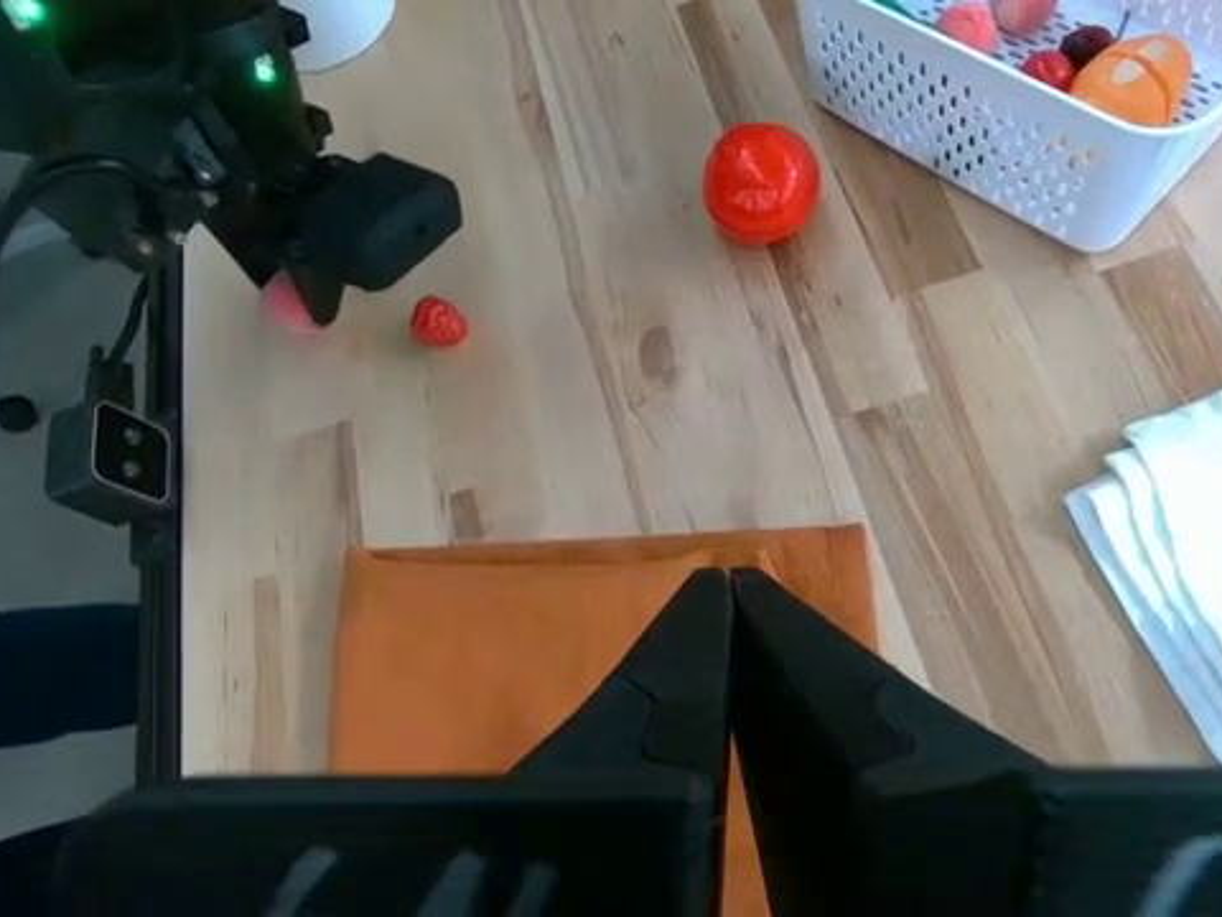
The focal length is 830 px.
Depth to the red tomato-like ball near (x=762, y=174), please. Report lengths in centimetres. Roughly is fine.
37 centimetres
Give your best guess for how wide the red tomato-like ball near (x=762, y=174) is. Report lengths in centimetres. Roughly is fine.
5 centimetres
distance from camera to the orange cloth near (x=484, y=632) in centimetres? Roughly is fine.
34 centimetres
